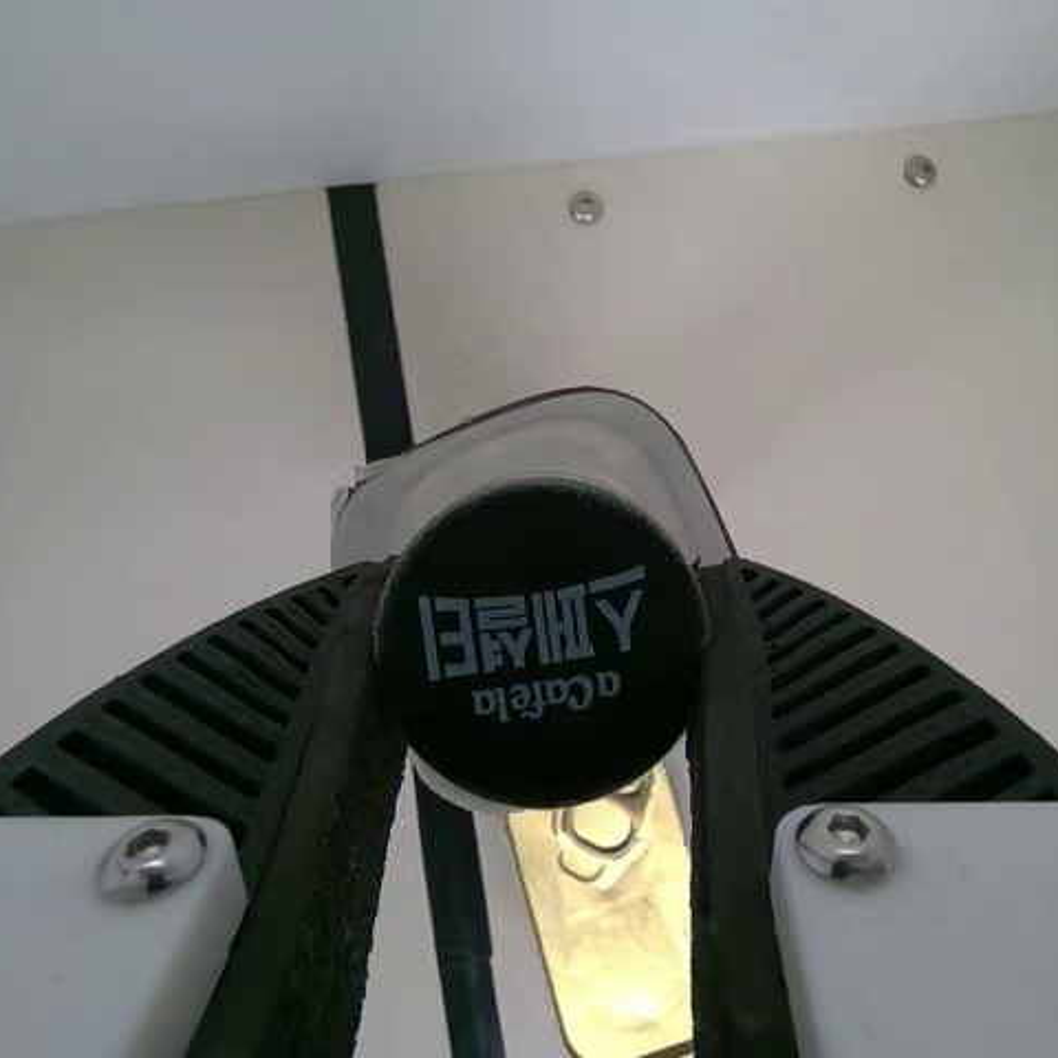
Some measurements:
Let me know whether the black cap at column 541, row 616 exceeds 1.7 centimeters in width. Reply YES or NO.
YES
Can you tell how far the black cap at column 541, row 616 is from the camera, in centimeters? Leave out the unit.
9.5
